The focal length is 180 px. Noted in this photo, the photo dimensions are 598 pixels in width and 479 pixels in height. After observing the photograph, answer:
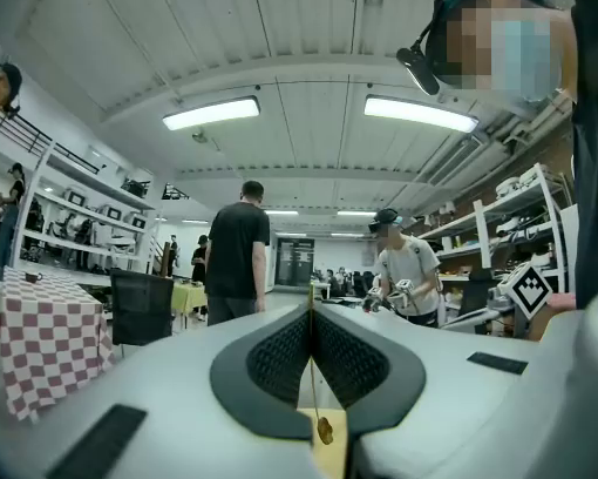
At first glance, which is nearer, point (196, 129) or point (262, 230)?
point (262, 230)

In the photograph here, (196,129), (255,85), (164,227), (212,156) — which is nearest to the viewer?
(255,85)

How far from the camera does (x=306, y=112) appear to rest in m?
1.877

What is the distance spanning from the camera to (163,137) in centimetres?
232.7

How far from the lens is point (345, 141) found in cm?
236.5

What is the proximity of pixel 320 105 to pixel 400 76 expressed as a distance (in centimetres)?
96.2

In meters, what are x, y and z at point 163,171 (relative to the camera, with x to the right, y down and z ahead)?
(-2.820, -1.324, 3.044)

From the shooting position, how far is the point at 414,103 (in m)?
1.163

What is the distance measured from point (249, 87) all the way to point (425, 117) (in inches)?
74.67

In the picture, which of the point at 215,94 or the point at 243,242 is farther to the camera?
the point at 215,94

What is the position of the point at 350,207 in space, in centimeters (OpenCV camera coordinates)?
(149.0, -93.5, 499.3)

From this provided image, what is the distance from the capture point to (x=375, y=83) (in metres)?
1.342

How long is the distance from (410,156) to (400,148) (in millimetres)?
331

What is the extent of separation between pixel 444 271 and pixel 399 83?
11.508 feet

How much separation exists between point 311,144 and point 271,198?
248.7 centimetres

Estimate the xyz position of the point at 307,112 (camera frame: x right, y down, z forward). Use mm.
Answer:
(93, -1570, 1876)

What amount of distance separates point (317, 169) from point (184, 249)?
484.6 centimetres

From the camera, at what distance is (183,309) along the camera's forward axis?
2.522 m

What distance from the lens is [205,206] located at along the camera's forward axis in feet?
15.414

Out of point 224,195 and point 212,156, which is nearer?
point 212,156

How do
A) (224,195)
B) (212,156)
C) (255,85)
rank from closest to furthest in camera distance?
1. (255,85)
2. (212,156)
3. (224,195)

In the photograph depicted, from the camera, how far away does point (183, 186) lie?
373.6 cm

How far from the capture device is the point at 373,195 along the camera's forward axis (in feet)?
13.712
